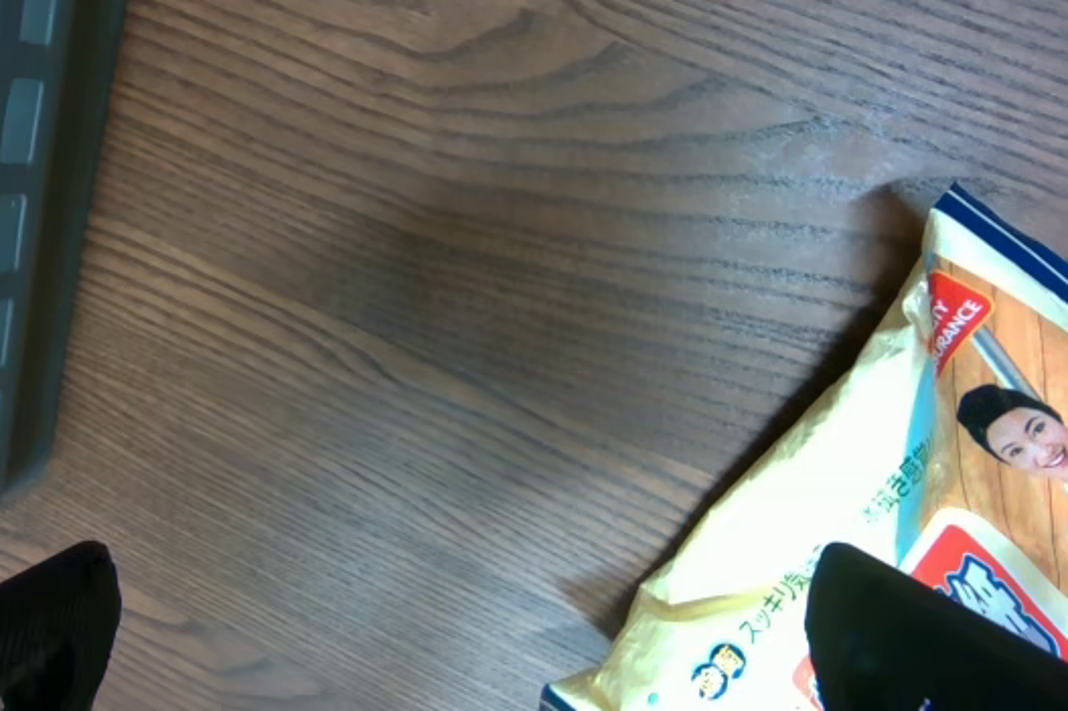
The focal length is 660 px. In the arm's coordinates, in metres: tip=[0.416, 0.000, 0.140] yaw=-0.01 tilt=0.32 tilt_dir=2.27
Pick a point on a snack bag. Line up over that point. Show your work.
Snack bag: pixel (927, 468)
Spot straight below the gripper: (534, 357)
Offset right in the picture: about 0.115 m
Offset up in the picture: about -0.019 m
Picture right, in the arm's axes = (cos(yaw), sin(yaw)) = (cos(-0.01), sin(-0.01)) = (1.000, -0.010)
Picture up, in the arm's axes = (-sin(yaw), cos(yaw)) = (0.010, 1.000)
Move = offset right * picture right + offset up * picture up = 0.115 * (1.000, -0.010) + (-0.019) * (0.010, 1.000) = (0.115, -0.020) m
Target = tip + move = (0.416, 0.000) + (0.115, -0.020) = (0.531, -0.020) m
Length of the move = sqrt(0.115^2 + (-0.020)^2) = 0.117 m
Lined up to begin with (within 0.02 m)? 0.117 >= 0.02, so no
